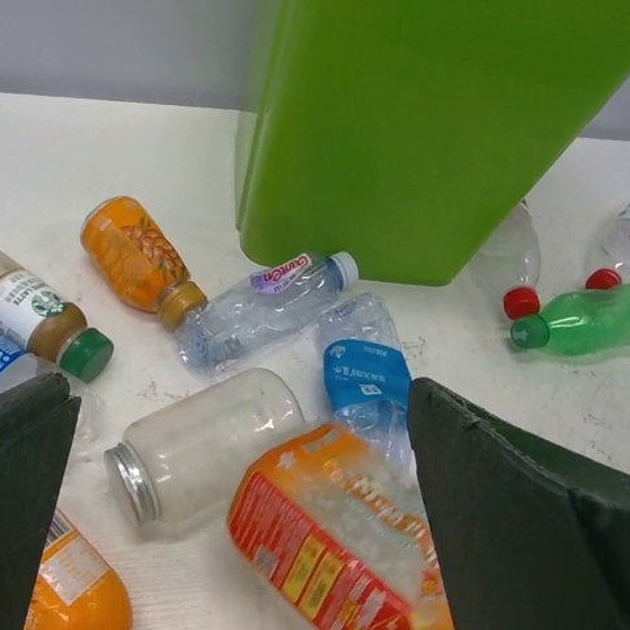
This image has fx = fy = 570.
To put the white cap at (347, 265) where the crushed orange bottle at (138, 259) is, should it go right or left in the photo? left
Is the crushed orange bottle at (138, 259) too broad to fit between fingers with a 2 cm opening? (Y/N) Y
Someone wants to drag the green bottle at (589, 322) to the crushed orange bottle at (138, 259). Do they drag it right or left in the picture? left
